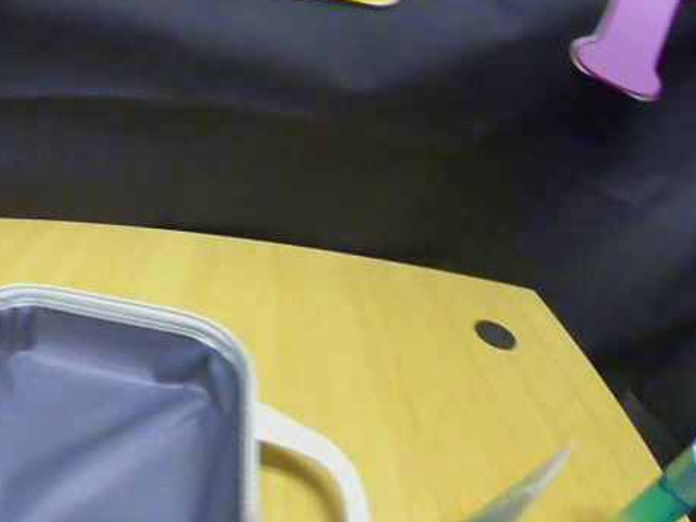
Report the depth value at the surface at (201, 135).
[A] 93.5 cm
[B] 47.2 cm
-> [B]
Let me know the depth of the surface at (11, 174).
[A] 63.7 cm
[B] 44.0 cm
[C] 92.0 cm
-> [B]
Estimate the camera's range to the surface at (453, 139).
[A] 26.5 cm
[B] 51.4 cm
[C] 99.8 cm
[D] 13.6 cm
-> [B]
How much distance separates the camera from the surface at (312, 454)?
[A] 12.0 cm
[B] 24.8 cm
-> [B]
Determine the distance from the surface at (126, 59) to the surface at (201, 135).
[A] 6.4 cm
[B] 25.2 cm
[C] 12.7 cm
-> [C]
